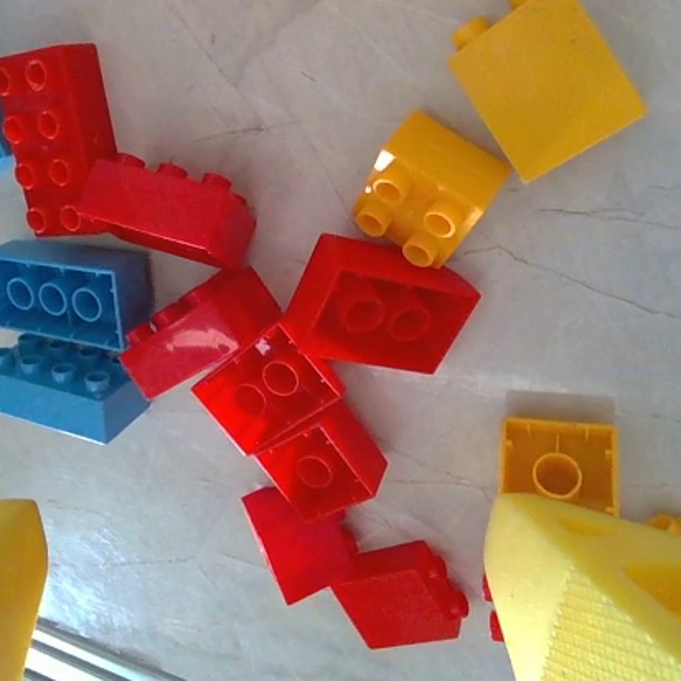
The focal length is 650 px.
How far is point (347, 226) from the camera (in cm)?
20.9
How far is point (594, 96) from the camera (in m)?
0.154
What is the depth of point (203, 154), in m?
0.221
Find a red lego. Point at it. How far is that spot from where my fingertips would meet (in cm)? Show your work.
Where the fingertips would meet: at (263, 531), depth ≈ 9.3 cm
Red lego: at (365, 305), depth ≈ 19.2 cm
Ahead = object depth − fingertip depth = 19.2 − 9.3 = 9.9 cm
Right of the fingertips ≈ 3.2 cm
Down from the fingertips ≈ -3.0 cm
Distance = √(ahead² + right² + down²) = √(9.9² + 3.2² + (-3.0)²) = 10.8 cm
